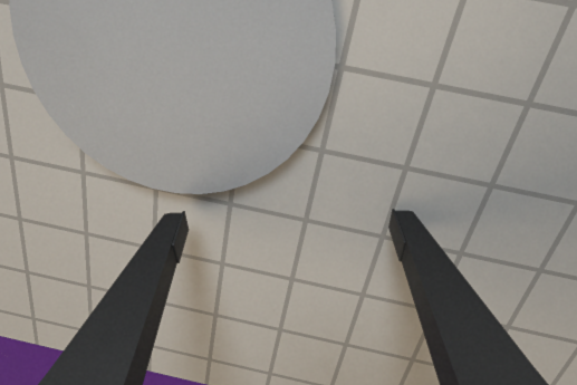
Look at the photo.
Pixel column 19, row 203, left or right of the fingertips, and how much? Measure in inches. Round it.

left: 4

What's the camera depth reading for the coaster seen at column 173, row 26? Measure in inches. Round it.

4

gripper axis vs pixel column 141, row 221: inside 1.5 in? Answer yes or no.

no

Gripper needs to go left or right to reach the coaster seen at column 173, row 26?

left

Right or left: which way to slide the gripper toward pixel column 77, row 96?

left

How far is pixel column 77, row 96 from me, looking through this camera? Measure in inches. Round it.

5

